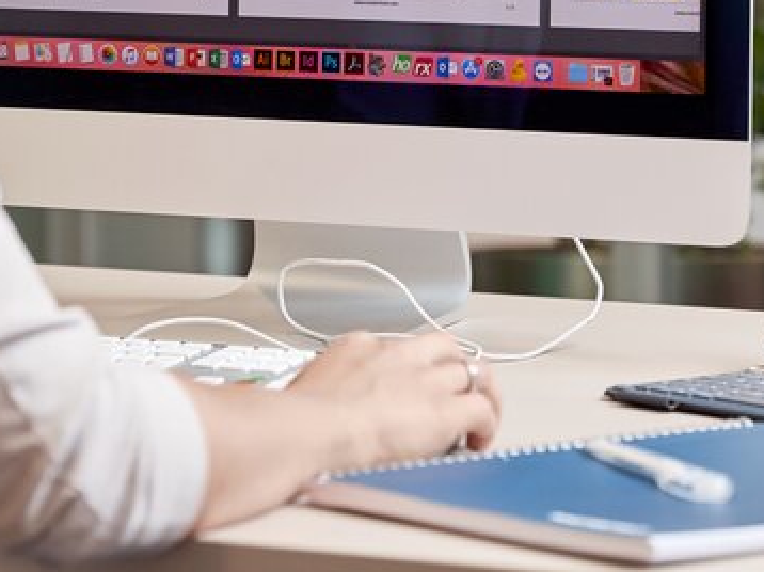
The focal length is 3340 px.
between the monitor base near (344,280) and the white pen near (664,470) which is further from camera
the monitor base
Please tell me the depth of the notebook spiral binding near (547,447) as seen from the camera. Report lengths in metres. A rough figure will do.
approx. 1.53 metres
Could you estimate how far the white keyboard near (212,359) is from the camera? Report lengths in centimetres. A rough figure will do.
approx. 171 centimetres
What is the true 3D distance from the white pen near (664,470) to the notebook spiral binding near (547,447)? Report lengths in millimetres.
approx. 82 millimetres
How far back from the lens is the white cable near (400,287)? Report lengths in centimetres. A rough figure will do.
approx. 189 centimetres
